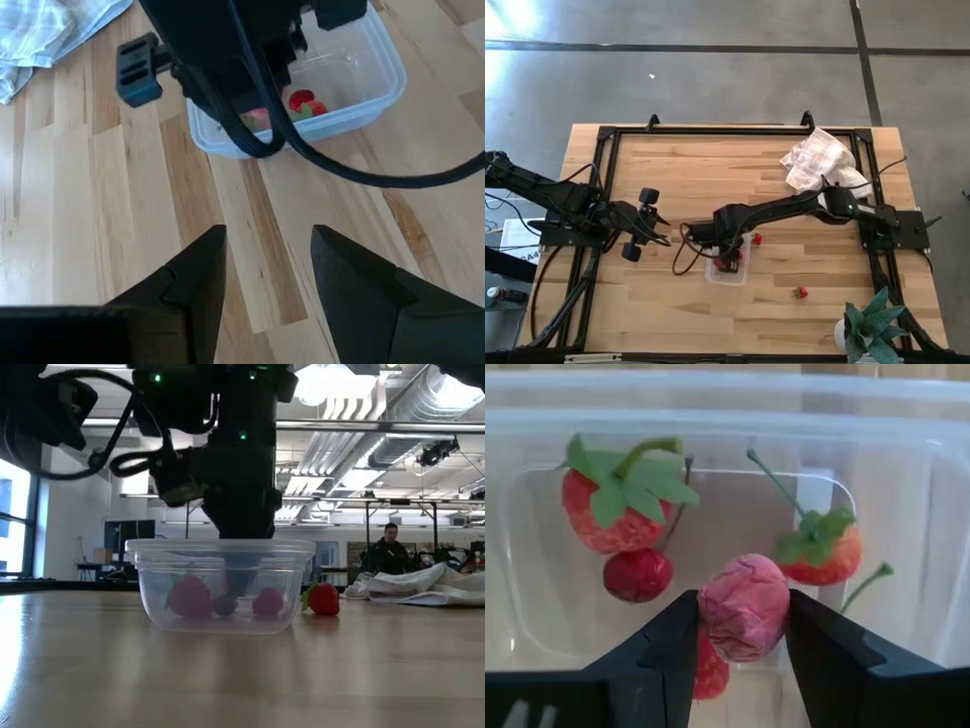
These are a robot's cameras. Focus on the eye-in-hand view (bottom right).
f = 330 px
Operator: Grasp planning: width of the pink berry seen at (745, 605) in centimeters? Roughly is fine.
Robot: Approx. 3 centimeters
